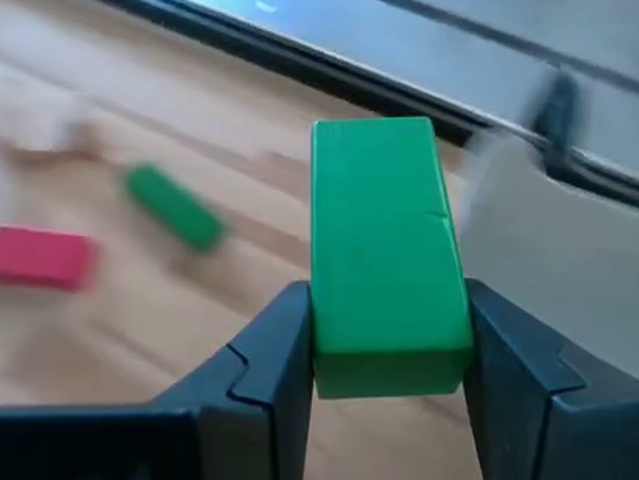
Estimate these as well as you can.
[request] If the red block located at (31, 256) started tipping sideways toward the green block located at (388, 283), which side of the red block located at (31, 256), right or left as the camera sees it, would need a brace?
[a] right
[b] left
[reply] [a]
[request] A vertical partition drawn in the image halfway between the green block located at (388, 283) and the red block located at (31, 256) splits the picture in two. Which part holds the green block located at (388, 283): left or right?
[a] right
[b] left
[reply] [a]
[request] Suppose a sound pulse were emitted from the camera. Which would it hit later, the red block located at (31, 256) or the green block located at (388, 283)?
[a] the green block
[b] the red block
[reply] [b]
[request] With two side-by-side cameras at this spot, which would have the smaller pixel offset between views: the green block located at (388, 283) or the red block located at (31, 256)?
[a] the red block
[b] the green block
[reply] [a]
